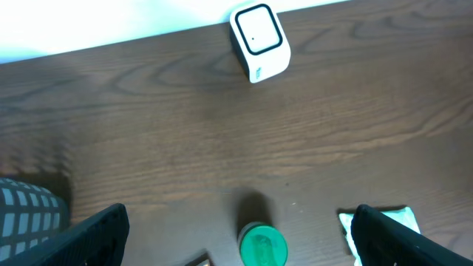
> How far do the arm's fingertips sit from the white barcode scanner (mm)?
401 millimetres.
